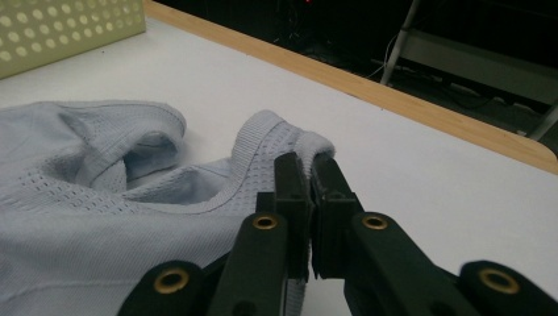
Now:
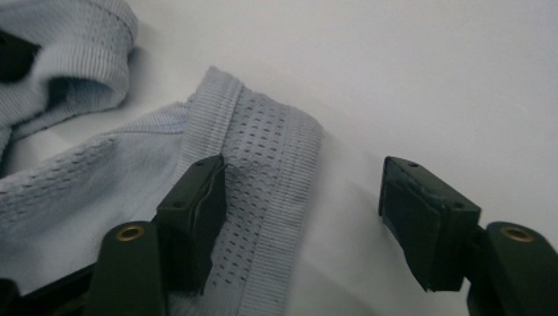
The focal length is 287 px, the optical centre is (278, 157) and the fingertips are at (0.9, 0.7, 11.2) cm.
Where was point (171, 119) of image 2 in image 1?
[219, 166]
